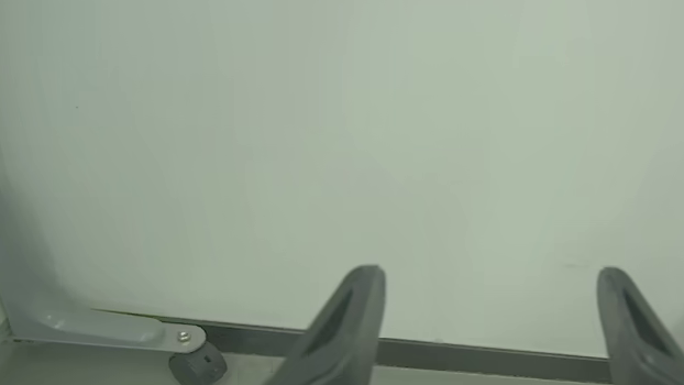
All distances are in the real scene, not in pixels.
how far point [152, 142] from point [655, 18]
53.5 cm

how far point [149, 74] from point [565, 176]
44.7 cm

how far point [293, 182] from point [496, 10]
28.6 cm

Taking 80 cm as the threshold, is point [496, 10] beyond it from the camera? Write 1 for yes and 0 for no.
0

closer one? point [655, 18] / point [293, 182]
point [655, 18]

